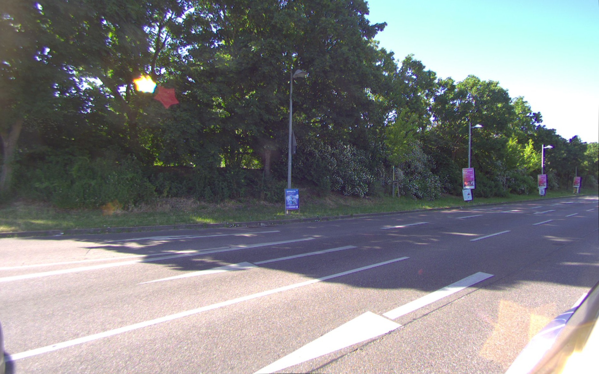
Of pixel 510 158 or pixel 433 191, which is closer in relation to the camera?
pixel 433 191

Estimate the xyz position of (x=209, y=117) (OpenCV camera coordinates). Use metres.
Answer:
(-3.63, -2.70, 13.05)

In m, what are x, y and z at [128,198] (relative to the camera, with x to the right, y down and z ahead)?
(-6.51, 0.56, 12.06)

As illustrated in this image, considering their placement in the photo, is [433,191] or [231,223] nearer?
[231,223]

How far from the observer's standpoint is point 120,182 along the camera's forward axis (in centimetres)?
1230

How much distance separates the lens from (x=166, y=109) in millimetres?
11642

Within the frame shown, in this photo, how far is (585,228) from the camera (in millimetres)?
10970

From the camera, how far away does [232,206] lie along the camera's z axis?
1445cm

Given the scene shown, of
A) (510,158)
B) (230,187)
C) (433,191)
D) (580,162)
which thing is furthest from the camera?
(580,162)

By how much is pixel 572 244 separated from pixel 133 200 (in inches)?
561

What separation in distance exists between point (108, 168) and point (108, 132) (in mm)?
2890

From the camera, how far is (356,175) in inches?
789

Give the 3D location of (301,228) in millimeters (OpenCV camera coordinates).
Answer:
(199, 1503, 10625)

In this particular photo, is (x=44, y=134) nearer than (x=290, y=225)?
No

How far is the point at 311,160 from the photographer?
789 inches

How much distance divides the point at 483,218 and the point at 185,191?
13.5m

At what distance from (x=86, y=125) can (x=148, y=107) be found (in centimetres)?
575

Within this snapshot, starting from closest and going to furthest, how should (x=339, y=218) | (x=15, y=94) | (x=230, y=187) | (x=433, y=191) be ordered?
(x=15, y=94)
(x=339, y=218)
(x=230, y=187)
(x=433, y=191)

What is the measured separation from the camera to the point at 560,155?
48476 millimetres

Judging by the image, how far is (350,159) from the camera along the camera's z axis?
20669 millimetres

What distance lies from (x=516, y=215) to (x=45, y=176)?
20.7m

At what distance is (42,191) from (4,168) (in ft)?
4.30

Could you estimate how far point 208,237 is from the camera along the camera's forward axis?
8780 mm
